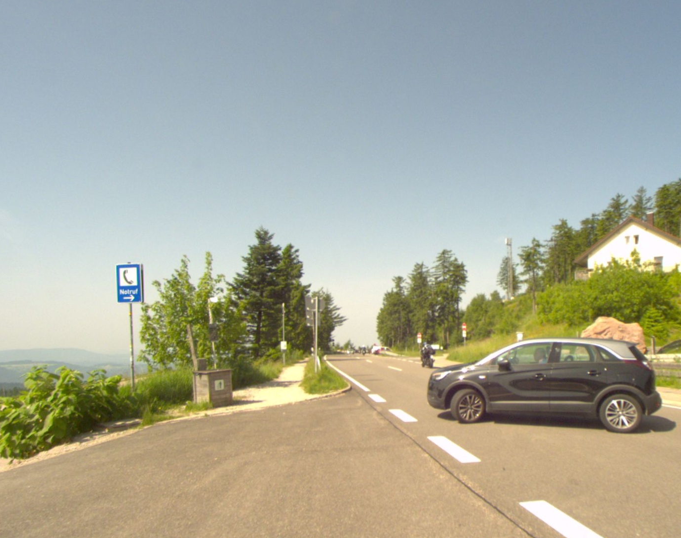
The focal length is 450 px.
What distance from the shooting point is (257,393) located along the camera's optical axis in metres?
15.3

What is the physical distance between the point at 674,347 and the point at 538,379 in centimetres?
2452

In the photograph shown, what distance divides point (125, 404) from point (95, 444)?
148 cm

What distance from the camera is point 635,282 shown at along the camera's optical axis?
95.5 feet

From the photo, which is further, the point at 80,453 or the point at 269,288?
the point at 269,288

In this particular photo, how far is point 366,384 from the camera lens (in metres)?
16.9

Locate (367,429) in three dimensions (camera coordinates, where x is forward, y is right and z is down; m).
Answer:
(7.99, 0.50, 2.95)

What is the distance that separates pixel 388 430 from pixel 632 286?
33113 millimetres

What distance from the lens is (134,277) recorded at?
11.1m

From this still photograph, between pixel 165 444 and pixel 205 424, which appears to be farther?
pixel 205 424

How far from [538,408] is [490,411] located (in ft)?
2.94

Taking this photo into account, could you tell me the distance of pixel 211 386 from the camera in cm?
1132

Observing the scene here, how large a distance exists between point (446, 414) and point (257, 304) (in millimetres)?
29394

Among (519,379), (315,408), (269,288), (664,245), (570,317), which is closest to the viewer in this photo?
(519,379)

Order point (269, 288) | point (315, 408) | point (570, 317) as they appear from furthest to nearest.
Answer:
point (269, 288)
point (570, 317)
point (315, 408)

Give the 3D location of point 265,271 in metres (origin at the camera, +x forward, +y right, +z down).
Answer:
(38.54, -5.74, 0.41)

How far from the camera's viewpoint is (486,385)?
25.0ft

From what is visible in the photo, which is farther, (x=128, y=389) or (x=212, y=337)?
(x=212, y=337)

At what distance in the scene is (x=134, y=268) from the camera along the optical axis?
11.2m

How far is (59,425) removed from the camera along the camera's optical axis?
8.80m

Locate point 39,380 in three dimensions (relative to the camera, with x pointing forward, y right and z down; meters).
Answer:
(9.55, -5.69, 2.23)

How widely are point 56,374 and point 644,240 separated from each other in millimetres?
53991

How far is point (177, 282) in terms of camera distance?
16.5 metres
